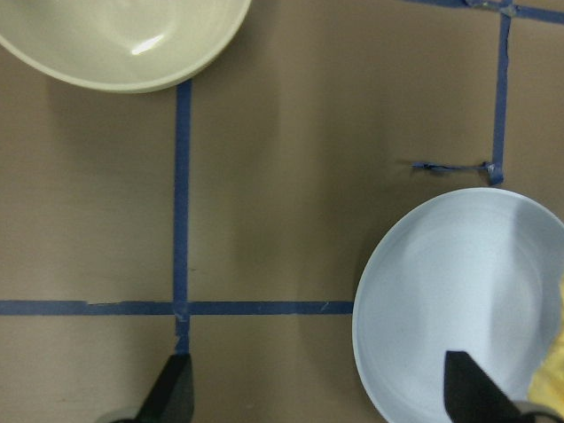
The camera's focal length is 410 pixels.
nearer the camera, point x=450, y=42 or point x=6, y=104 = point x=6, y=104
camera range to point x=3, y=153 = 26.9 centimetres
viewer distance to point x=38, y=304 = 27.6 centimetres
